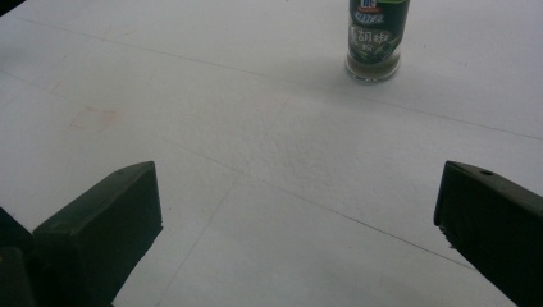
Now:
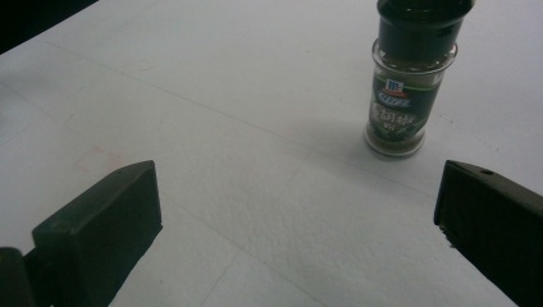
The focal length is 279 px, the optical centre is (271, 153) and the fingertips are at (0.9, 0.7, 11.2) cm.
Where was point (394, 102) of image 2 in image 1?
[369, 19]
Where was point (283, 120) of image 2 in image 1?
[269, 62]
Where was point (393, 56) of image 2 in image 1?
out of view
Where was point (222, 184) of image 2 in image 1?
[216, 123]
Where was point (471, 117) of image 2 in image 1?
[442, 40]
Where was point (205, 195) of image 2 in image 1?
[201, 133]
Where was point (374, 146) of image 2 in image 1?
[356, 73]
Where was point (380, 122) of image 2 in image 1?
[359, 44]
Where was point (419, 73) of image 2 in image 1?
out of view
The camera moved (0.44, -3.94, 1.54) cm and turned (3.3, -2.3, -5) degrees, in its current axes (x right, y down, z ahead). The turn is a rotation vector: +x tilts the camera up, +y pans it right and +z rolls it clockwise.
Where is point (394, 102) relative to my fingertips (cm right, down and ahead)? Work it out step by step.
Same point in image 1: (369, 19)
Lens distortion: small
Without the rotation = (369, 19) rotated by (-3.3, 2.3, 5) degrees = (390, 46)
Disparity in y = 46 - 102 = -56 px
Pixels from centre = 46 - 153 = -107 px
Depth = (focal length * move down - pixels from centre * move ahead) / disparity = (279 * (-3.94) - (-107) * 1.54) / (-56) = (-1099.26 - (-164.78)) / (-56) = -934.48 / (-56) = 16.7 cm
Right of the camera = (x - centre x) * depth / focal length = (394 - 271) * 16.7 / 279 = 7.4 cm
Down from the camera = (y - centre y) * depth / focal length = (102 - 153) * 16.7 / 279 = -3.1 cm
Offset = (right, down, depth) - fingertips = (7.4, -3.1, 16.7) - (0.9, 0.7, 11.2) = (6.5, -3.8, 5.5) cm
Between the fingers? no
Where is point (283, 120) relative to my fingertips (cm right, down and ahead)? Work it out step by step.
Same point in image 1: (269, 62)
Lens distortion: small
Without the rotation = (269, 62) rotated by (-3.3, 2.3, 5) degrees = (287, 80)
Disparity in y = 80 - 120 = -40 px
Pixels from centre = 80 - 153 = -73 px
Depth = (focal length * move down - pixels from centre * move ahead) / disparity = (279 * (-3.94) - (-73) * 1.54) / (-40) = (-1099.26 - (-112.42)) / (-40) = -986.84 / (-40) = 24.7 cm
Right of the camera = (x - centre x) * depth / focal length = (283 - 271) * 24.7 / 279 = 1.1 cm
Down from the camera = (y - centre y) * depth / focal length = (120 - 153) * 24.7 / 279 = -2.9 cm
Offset = (right, down, depth) - fingertips = (1.1, -2.9, 24.7) - (0.9, 0.7, 11.2) = (0.2, -3.6, 13.5) cm
Between the fingers? no
